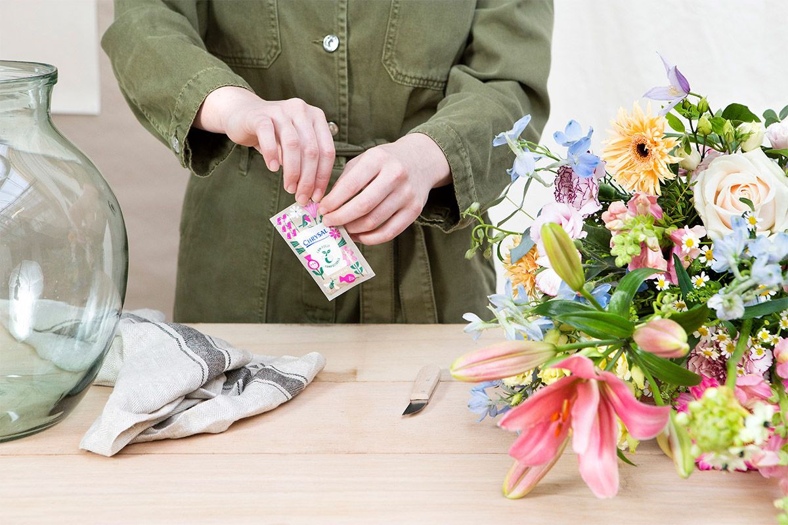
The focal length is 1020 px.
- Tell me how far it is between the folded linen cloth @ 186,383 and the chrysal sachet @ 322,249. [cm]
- 27.3 centimetres
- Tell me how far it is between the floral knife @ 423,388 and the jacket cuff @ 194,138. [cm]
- 50.0 centimetres
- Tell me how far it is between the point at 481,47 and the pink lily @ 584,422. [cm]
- 85.7 centimetres
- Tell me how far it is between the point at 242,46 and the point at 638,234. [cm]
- 82.2 centimetres
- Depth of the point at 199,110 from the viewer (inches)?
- 55.1 inches
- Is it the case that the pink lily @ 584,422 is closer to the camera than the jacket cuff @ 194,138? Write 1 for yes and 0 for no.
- 1
